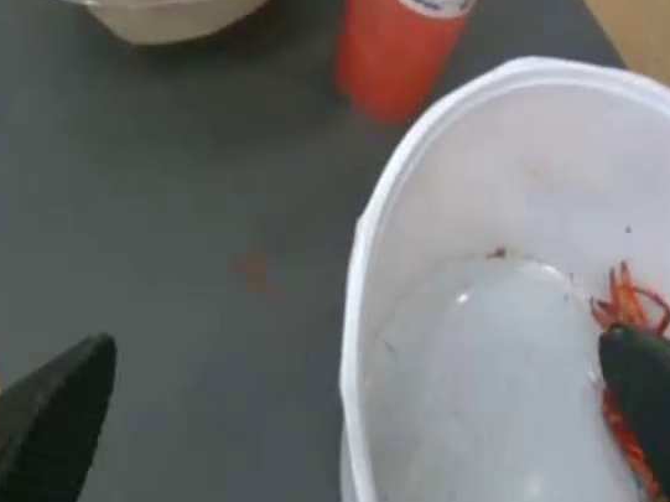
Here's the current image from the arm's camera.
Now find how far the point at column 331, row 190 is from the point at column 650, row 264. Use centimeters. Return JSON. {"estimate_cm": 16.5}
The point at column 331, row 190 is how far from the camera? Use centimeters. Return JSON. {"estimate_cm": 32.0}
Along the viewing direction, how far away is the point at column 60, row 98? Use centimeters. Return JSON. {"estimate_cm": 29.9}
